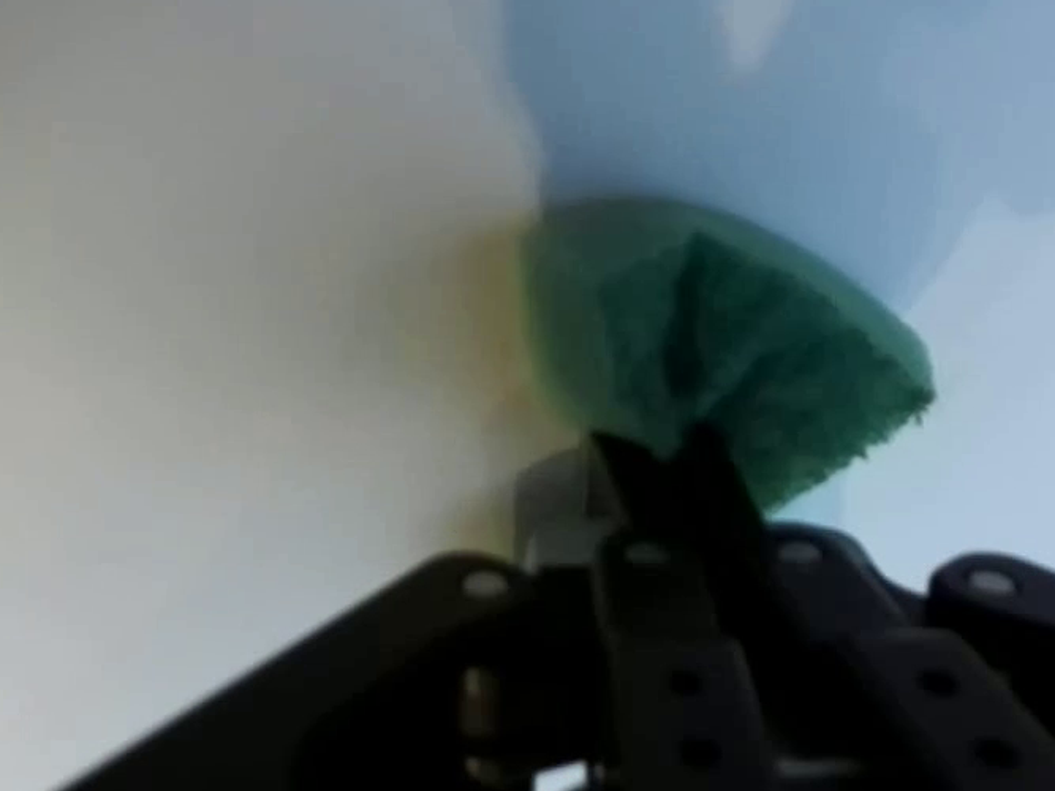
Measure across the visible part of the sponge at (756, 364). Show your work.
Actual span ~ 5.8 cm
Edges: (523, 262), (899, 428)
Span in pixels = sqrt((899 - 523)**2 + (428 - 262)**2) = 411 px
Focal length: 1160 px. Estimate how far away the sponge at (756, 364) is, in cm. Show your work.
Distance from the camera = focal length * actual span / span in pixels = 1160 * 5.8 / 411 = 16.4 cm
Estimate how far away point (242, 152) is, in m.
0.15
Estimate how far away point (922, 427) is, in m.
0.19
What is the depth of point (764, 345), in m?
0.16
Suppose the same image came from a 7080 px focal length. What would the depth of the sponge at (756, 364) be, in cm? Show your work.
Distance from the camera = focal length * actual span / span in pixels = 7080 * 5.8 / 411 = 99.9 cm
